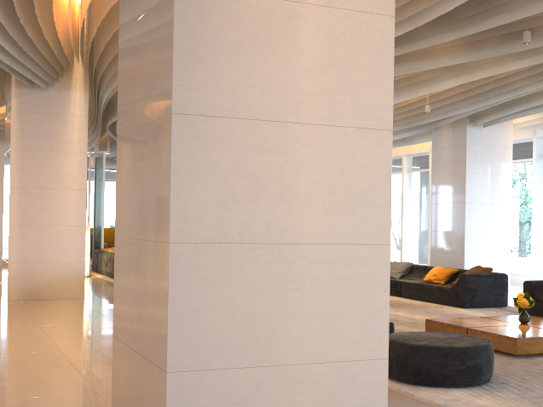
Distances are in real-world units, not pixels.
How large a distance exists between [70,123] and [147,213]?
30.6 feet

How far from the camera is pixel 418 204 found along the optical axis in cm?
2233

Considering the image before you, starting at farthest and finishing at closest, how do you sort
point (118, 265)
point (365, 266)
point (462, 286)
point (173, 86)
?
point (462, 286), point (118, 265), point (365, 266), point (173, 86)

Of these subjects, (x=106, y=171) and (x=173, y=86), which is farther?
(x=106, y=171)

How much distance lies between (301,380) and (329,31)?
1.83 metres

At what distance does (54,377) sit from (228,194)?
11.4 ft

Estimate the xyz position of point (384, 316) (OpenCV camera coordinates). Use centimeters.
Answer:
(62, 62, 411)

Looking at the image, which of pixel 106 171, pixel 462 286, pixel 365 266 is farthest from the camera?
pixel 106 171

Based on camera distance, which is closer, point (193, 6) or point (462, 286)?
point (193, 6)

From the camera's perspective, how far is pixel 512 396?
5.98 m

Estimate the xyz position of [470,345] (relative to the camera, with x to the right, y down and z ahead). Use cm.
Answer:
(167, 119, 632)

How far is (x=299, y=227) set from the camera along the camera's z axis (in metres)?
3.91

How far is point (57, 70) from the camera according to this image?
12241 millimetres

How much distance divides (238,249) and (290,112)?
754 mm

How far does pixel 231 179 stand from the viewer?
3766 mm

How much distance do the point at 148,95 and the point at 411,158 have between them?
63.4ft

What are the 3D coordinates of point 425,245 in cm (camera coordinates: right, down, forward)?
(448, 123, 2192)

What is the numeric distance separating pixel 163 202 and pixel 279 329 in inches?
34.5

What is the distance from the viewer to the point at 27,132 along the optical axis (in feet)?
41.2

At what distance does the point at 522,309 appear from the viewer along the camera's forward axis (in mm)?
8862

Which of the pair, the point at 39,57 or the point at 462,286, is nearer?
the point at 39,57

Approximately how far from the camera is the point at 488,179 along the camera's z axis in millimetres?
16366

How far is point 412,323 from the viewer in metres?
10.4
